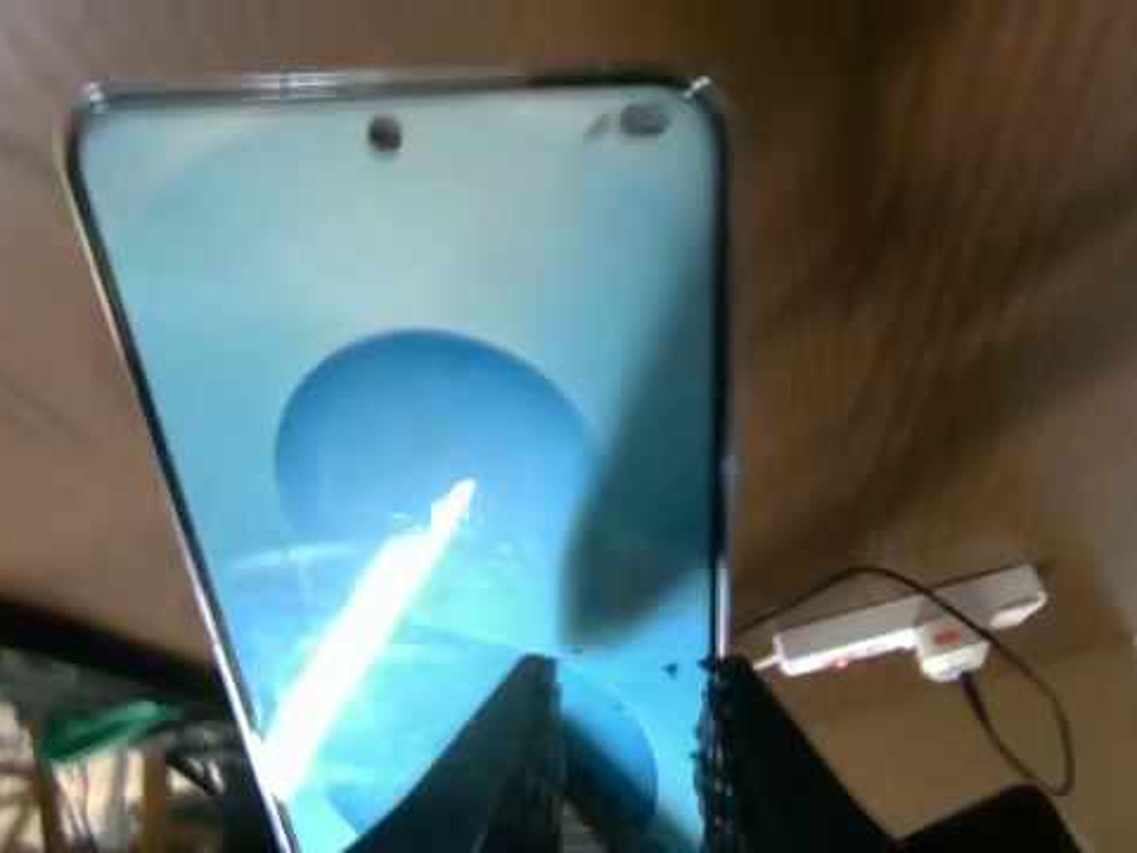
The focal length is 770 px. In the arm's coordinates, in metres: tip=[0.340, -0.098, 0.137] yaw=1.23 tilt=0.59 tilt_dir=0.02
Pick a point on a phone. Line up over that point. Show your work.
Phone: pixel (408, 259)
Going straight down, the gripper lands at: (595, 591)
Offset right in the image ≈ -0.014 m
Offset up in the image ≈ 0.037 m
Image right, in the arm's axes = (cos(yaw), sin(yaw)) = (cos(1.23), sin(1.23)) = (0.334, 0.942)
Image up, in the arm's axes = (-sin(yaw), cos(yaw)) = (-0.942, 0.334)
Move = offset right * image right + offset up * image up = -0.014 * (0.334, 0.942) + 0.037 * (-0.942, 0.334) = (-0.040, -0.001) m
New position = tip + move = (0.340, -0.098) + (-0.040, -0.001) = (0.300, -0.099) m
Distance to move = sqrt((-0.040)^2 + (-0.001)^2) = 0.040 m
Lined up before moving (within 0.02 m)? 0.040 >= 0.02, so no
